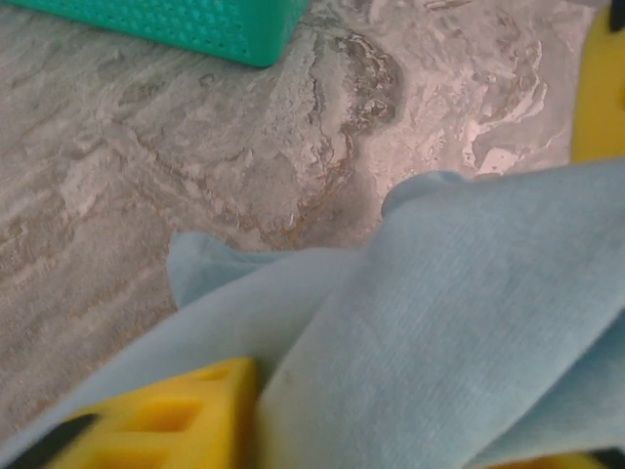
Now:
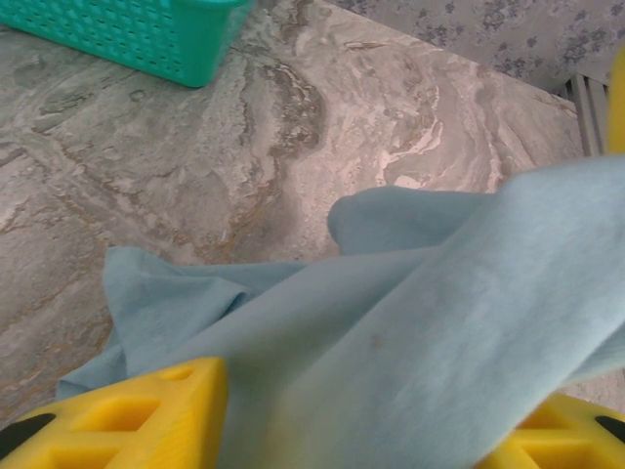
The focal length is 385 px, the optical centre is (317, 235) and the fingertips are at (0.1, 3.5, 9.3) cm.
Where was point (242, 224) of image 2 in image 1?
[311, 207]
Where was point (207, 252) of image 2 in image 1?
[274, 238]
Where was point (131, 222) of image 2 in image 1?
[199, 207]
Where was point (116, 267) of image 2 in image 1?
[180, 253]
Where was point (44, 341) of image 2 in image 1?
[117, 325]
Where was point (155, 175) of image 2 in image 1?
[223, 159]
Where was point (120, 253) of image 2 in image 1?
[184, 239]
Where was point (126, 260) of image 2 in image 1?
[189, 246]
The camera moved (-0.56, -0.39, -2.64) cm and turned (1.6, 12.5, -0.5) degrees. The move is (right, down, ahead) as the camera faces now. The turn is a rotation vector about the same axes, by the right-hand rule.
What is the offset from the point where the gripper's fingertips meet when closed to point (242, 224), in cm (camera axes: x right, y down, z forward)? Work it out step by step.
In image 1: (311, 207)
Lens distortion: small
With the camera's turn undone = (311, 207) rotated by (-1.6, -12.5, 0.5) degrees = (226, 217)
Parallax in x = 226 - 242 = -16 px
Pixels from centre = 226 - 317 = -91 px
Depth = (focal length * move right - pixels from centre * move ahead) / parallax = (385 * (-0.56) - (-91) * (-2.64)) / (-16) = (-215.6 - 240.24) / (-16) = -455.84 / (-16) = 28.5 cm
Right of the camera = (x - centre x) * depth / focal length = (242 - 317) * 28.5 / 385 = -5.6 cm
Down from the camera = (y - centre y) * depth / focal length = (224 - 235) * 28.5 / 385 = -0.8 cm
From the fingertips = (right, down, depth) - fingertips = (-5.6, -0.8, 28.5) - (0.1, 3.5, 9.3) = (-5.7, -4.3, 19.2) cm
Would closing now pinch that exact spot? no
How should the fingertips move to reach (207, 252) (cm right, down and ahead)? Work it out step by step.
In image 1: (274, 238)
Lens distortion: small
With the camera's turn undone = (274, 238) rotated by (-1.6, -12.5, 0.5) degrees = (185, 248)
Parallax in x = 185 - 207 = -22 px
Pixels from centre = 185 - 317 = -132 px
Depth = (focal length * move right - pixels from centre * move ahead) / parallax = (385 * (-0.56) - (-132) * (-2.64)) / (-22) = (-215.6 - 348.48) / (-22) = -564.08 / (-22) = 25.6 cm
Right of the camera = (x - centre x) * depth / focal length = (207 - 317) * 25.6 / 385 = -7.3 cm
Down from the camera = (y - centre y) * depth / focal length = (252 - 235) * 25.6 / 385 = 1.1 cm
From the fingertips = (right, down, depth) - fingertips = (-7.3, 1.1, 25.6) - (0.1, 3.5, 9.3) = (-7.4, -2.4, 16.3) cm
Would closing now pinch that exact spot? no
